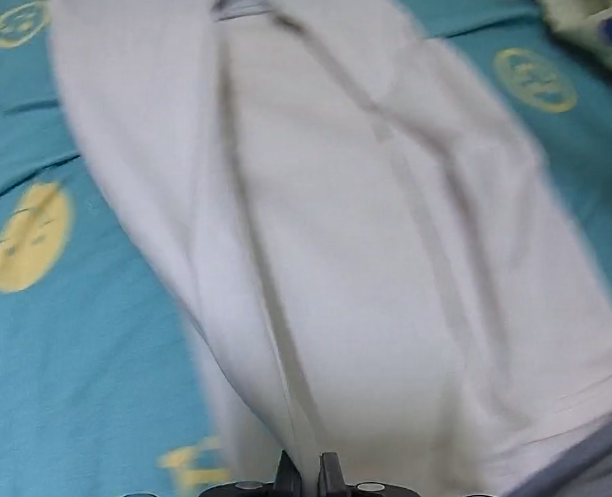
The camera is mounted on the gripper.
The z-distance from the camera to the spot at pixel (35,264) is 282 mm.
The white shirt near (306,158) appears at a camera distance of 315 mm.
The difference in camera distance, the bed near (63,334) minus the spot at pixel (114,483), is 37 mm.
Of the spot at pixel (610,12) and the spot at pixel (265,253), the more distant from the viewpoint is the spot at pixel (610,12).
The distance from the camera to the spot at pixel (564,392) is 249 mm.
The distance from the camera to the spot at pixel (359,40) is 356 mm.
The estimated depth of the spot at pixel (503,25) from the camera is 421 mm.
